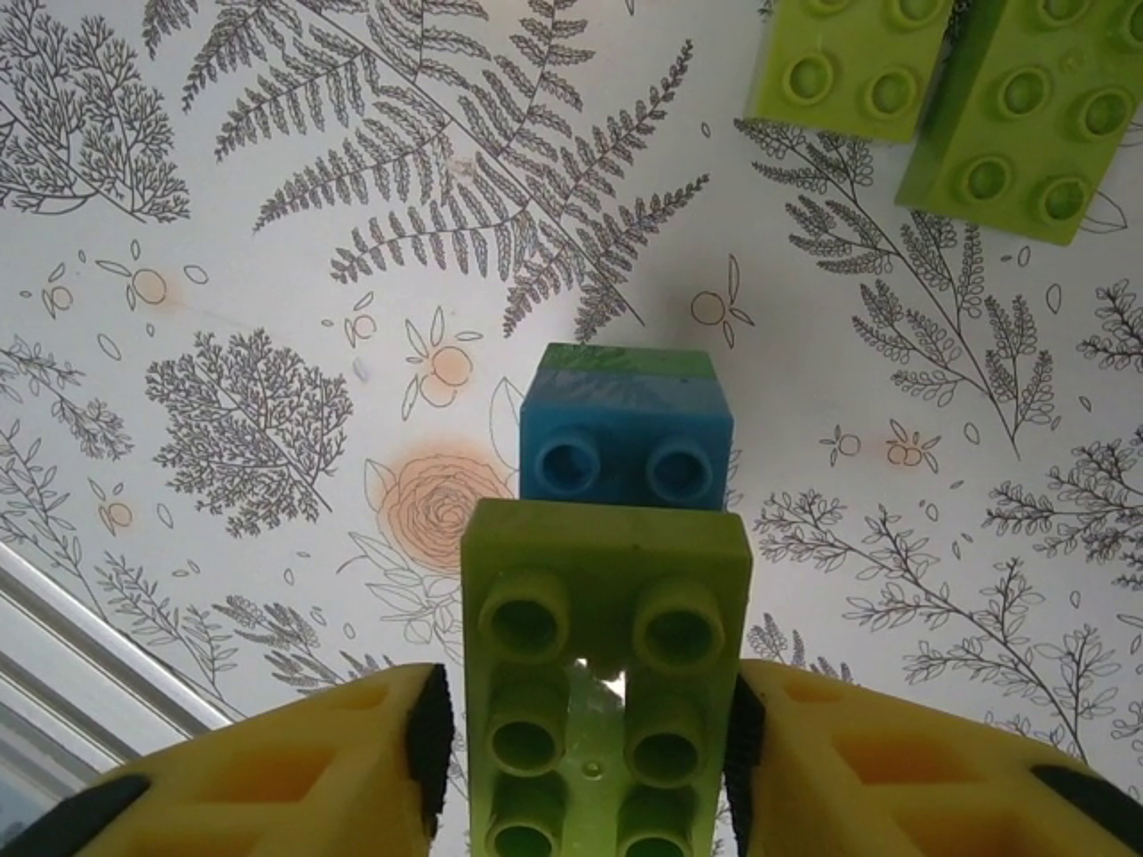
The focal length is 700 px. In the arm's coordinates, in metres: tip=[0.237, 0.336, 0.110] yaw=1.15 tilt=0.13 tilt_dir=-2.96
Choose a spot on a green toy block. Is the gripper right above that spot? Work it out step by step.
Green toy block: at (608, 607)
Going straight down, the gripper lands at: (585, 693)
Offset right in the image ≈ 0.003 m
Offset up in the image ≈ 0.018 m
Image right, in the arm's axes = (cos(yaw), sin(yaw)) = (cos(1.15), sin(1.15)) = (0.408, 0.913)
Image up, in the arm's axes = (-sin(yaw), cos(yaw)) = (-0.913, 0.408)
Move = offset right × image right + offset up × image up = 0.003 × (0.408, 0.913) + 0.018 × (-0.913, 0.408) = (-0.015, 0.010) m
Target = tip + move = (0.237, 0.336) + (-0.015, 0.010) = (0.222, 0.346) m
Length of the move = √((-0.015)² + 0.010²) = 0.018 m
Lined up (within 0.02 m)? 0.018 < 0.02, so yes
